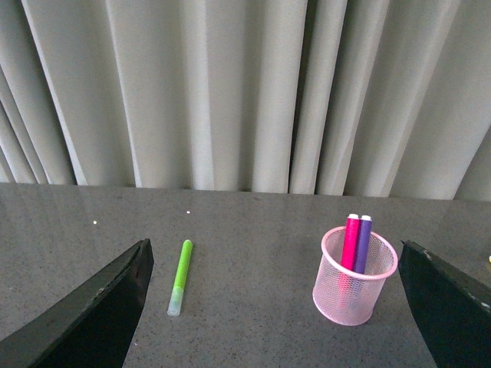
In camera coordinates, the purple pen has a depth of 362 millimetres.
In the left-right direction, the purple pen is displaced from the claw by 134 millimetres right.
